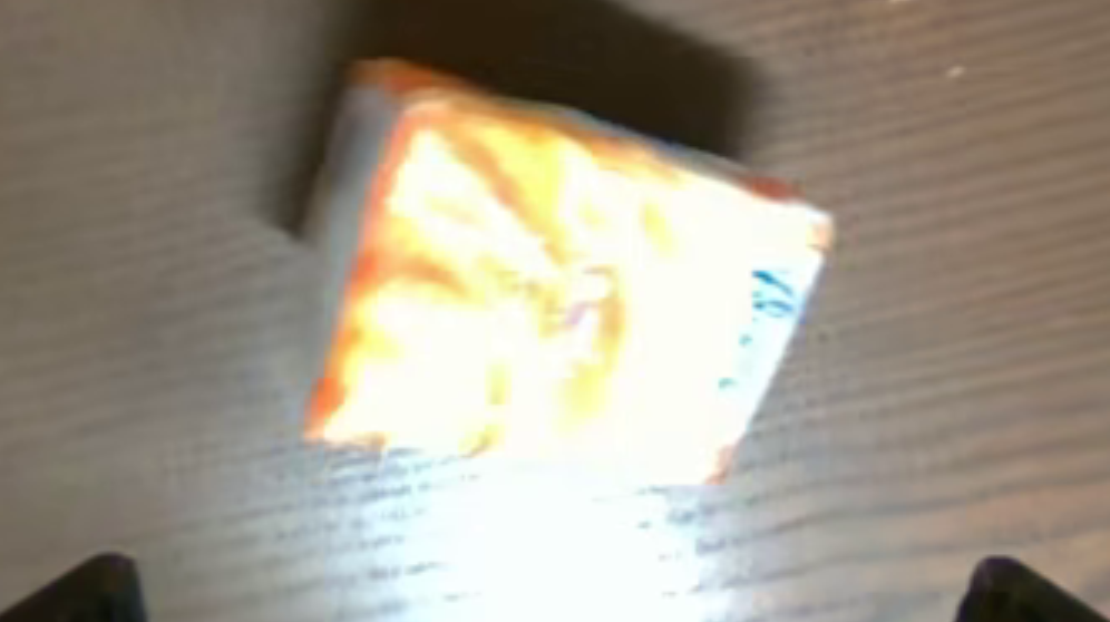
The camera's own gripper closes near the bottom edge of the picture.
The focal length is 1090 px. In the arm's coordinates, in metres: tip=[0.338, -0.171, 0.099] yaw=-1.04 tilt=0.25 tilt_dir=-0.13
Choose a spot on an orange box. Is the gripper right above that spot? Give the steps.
Orange box: pixel (573, 269)
Spot straight below the gripper: (465, 327)
Offset right in the image ≈ 0.017 m
Offset up in the image ≈ 0.010 m
Image right, in the arm's axes = (cos(yaw), sin(yaw)) = (cos(-1.04), sin(-1.04)) = (0.506, -0.862)
Image up, in the arm's axes = (-sin(yaw), cos(yaw)) = (0.862, 0.506)
Move = offset right · image right + offset up · image up = 0.017 · (0.506, -0.862) + 0.010 · (0.862, 0.506) = (0.017, -0.010) m
Goal = tip + move = (0.338, -0.171) + (0.017, -0.010) = (0.355, -0.181) m
Length of the move = √(0.017² + (-0.010)²) = 0.01972 m
Lined up (within 0.02 m)? 0.01972 < 0.02, so yes
